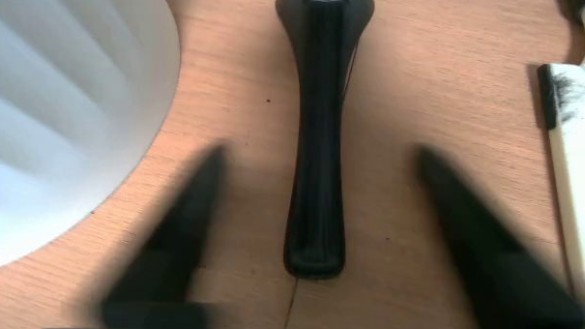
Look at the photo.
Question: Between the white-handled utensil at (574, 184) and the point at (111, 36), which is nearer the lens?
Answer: Pretty sure it's the point at (111, 36).

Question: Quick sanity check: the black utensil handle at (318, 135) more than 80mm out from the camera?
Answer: yes

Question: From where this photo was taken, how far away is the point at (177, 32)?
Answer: The camera is 151mm from the point at (177, 32).

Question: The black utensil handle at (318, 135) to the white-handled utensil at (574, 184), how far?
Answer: Straight line: 102mm.

